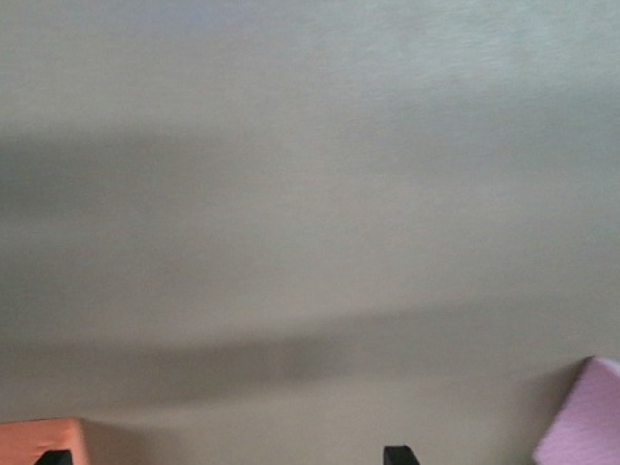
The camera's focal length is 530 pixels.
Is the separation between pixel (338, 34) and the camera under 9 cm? Nope.
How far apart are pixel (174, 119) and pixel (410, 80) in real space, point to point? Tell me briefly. Straight-line distance, pixel (174, 119) to pixel (410, 80): 9.2 cm.
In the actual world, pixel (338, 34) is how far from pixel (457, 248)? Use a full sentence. In the real scene, pixel (338, 34) and pixel (457, 248) are separated by 10.0 cm, point to point.
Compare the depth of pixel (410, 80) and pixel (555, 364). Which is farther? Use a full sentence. When pixel (410, 80) and pixel (555, 364) are compared by camera distance, the farther is pixel (555, 364).
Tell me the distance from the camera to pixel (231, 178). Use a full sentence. The distance from the camera to pixel (231, 178) comes out to 21.0 cm.
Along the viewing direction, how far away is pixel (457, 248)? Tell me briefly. The z-distance from the camera to pixel (457, 248) is 23.0 cm.
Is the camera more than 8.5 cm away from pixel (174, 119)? Yep.
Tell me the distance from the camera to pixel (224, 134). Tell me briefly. Looking through the camera, pixel (224, 134) is about 20.6 cm away.
